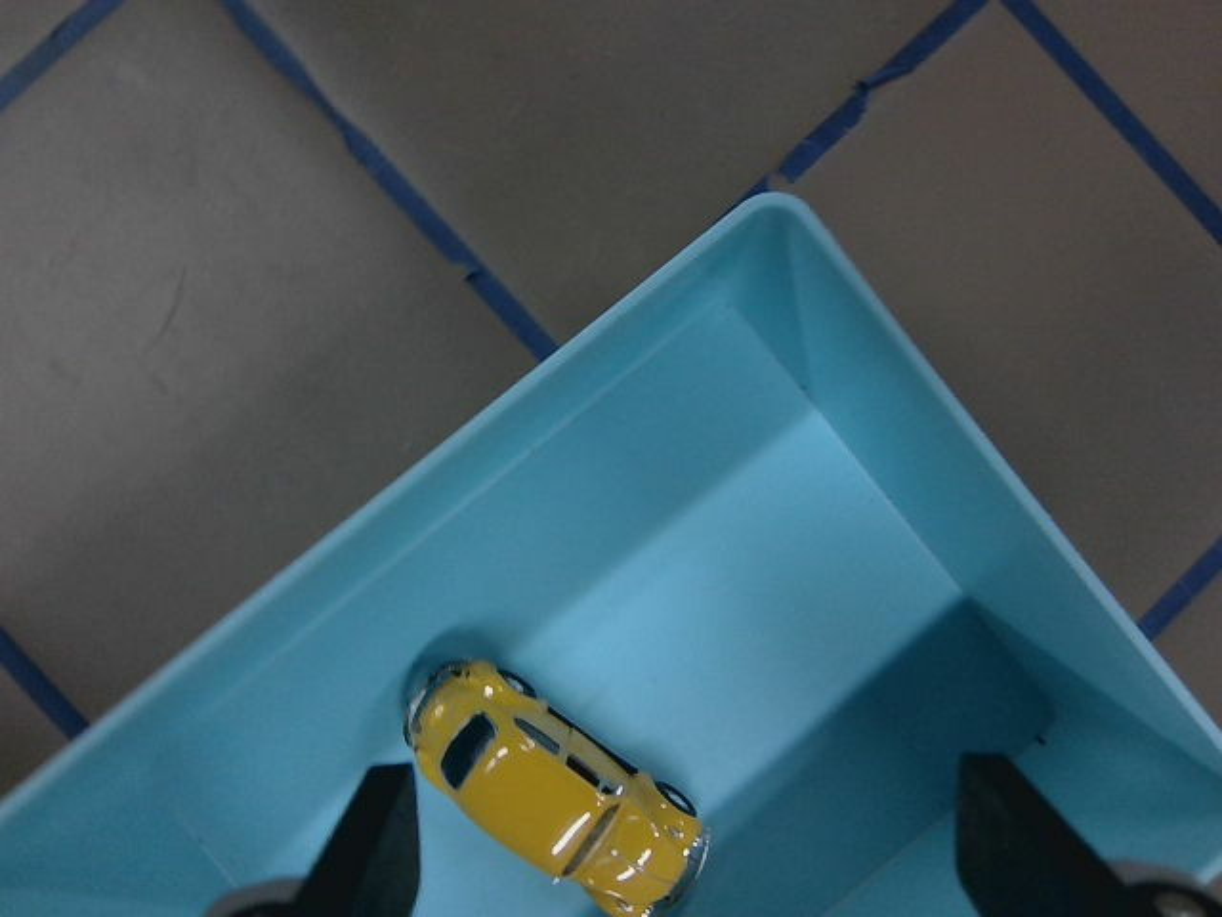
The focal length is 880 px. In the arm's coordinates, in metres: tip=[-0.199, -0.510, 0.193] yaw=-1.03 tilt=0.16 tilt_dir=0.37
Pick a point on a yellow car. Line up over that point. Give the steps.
Yellow car: pixel (558, 797)
Going straight down, the gripper lands at: (634, 635)
Gap right in the image ≈ -0.029 m
Gap up in the image ≈ -0.052 m
Image right, in the arm's axes = (cos(yaw), sin(yaw)) = (cos(-1.03), sin(-1.03)) = (0.515, -0.857)
Image up, in the arm's axes = (-sin(yaw), cos(yaw)) = (0.857, 0.515)
Move = gap right * image right + gap up * image up = -0.029 * (0.515, -0.857) + (-0.052) * (0.857, 0.515) = (-0.059, -0.002) m
Target = tip + move = (-0.199, -0.510) + (-0.059, -0.002) = (-0.258, -0.512) m
Length of the move = sqrt((-0.059)^2 + (-0.002)^2) = 0.059 m
Lined up before moving (within 0.02 m)? 0.059 >= 0.02, so no
